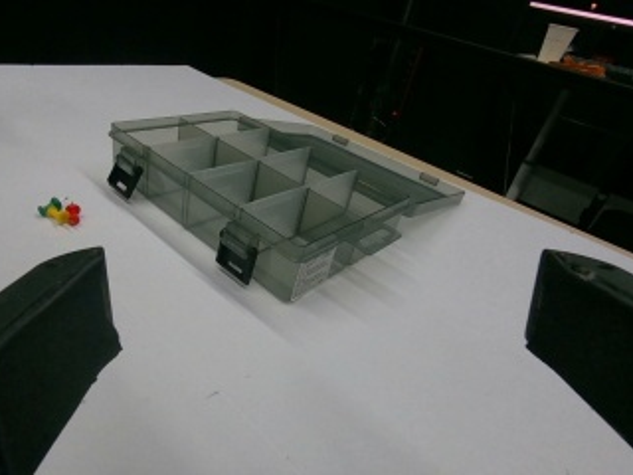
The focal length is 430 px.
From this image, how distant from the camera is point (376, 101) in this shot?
6.084ft

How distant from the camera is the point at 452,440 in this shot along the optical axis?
199 mm

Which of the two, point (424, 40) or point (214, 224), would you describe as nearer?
point (214, 224)

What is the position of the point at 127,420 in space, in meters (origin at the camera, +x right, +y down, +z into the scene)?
(-0.076, 0.074, 0.167)

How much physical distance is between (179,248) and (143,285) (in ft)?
0.142

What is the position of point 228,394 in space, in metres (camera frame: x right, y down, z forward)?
(-0.039, 0.070, 0.189)

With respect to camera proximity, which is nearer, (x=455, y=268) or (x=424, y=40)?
(x=455, y=268)

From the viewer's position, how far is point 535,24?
1385 mm

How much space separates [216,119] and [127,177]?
0.409 ft

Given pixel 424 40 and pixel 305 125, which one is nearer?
pixel 305 125

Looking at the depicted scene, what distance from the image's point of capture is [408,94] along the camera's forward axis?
180.1 cm

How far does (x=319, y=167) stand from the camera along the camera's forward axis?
36.5cm

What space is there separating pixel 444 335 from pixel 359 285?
5.9cm

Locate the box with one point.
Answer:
(260, 194)

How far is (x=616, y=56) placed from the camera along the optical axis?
4.522 feet

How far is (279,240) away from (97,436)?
0.122 m

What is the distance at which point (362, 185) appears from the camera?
342 millimetres

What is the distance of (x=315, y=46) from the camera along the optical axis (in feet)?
5.389
